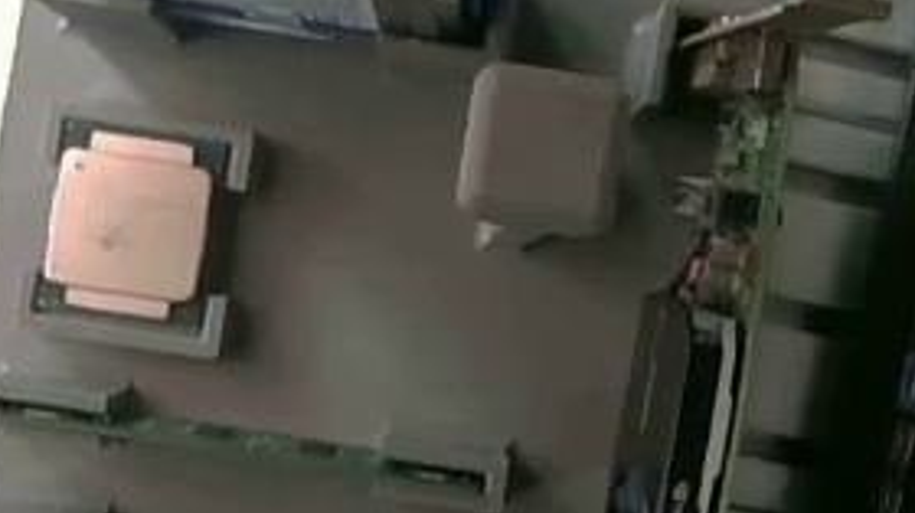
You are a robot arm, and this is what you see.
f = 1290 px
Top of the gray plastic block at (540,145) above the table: 14.9 centimeters
